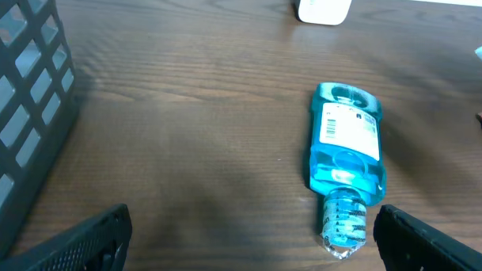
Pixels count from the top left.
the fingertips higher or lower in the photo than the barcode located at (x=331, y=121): lower
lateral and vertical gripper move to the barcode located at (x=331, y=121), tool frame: right 8 cm, down 3 cm
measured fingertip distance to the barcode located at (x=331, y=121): 18 cm
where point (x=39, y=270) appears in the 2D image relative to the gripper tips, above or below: below
